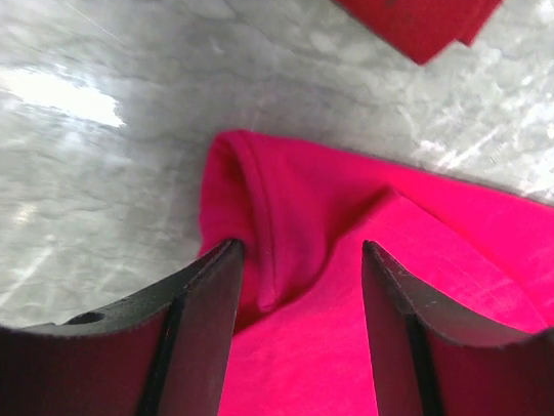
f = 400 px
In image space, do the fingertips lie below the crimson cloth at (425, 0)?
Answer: Yes.
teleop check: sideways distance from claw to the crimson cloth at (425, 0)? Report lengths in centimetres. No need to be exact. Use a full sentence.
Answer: To be in line with the crimson cloth at (425, 0), the fingertips should slide 4 centimetres to the right.
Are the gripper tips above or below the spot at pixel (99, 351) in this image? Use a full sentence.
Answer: The gripper tips appear above the spot at pixel (99, 351) in the image.
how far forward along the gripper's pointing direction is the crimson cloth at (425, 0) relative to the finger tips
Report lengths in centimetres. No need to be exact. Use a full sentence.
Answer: The axial distance from the jaws to the crimson cloth at (425, 0) is 5 centimetres.
